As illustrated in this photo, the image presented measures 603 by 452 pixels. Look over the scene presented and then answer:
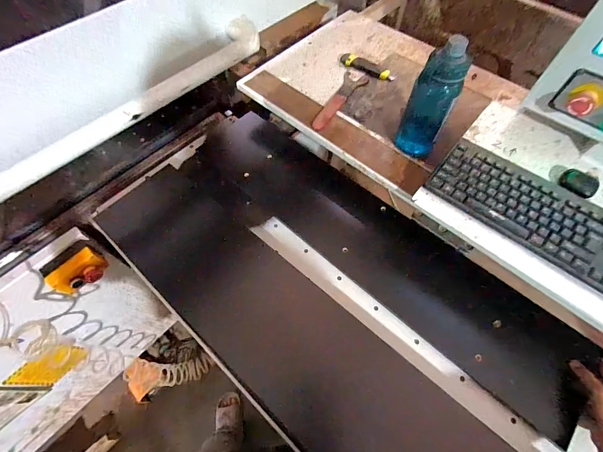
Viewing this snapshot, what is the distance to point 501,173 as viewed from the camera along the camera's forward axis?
1.813 ft

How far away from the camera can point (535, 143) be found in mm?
592

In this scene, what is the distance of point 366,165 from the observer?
655 millimetres

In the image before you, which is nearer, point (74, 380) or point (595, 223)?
point (595, 223)

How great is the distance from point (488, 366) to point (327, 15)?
4.081ft

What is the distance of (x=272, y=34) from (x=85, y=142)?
2.486 feet

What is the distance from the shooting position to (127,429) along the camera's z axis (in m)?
1.262

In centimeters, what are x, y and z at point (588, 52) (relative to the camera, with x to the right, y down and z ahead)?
(45.0, -27.1, 46.0)

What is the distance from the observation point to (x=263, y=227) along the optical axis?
0.693 metres

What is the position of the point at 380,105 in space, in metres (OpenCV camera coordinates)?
(0.201, -0.309, 0.752)

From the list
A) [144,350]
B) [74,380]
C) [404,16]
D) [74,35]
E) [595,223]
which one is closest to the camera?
[74,35]

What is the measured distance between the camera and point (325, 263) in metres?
0.675

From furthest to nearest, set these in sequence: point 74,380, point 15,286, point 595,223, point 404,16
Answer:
point 404,16 > point 74,380 > point 15,286 > point 595,223

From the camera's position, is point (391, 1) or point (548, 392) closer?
point (548, 392)

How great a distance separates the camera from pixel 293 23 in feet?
3.287

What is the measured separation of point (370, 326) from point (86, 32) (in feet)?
2.355

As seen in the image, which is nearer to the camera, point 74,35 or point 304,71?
point 74,35

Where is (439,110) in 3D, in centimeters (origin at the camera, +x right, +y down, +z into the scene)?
(26.8, -22.4, 56.9)

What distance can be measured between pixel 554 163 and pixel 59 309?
4.010 ft

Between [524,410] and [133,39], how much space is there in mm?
966

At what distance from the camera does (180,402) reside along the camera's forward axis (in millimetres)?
1305

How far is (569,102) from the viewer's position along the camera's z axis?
511 millimetres

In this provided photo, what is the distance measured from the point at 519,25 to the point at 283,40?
0.771 meters
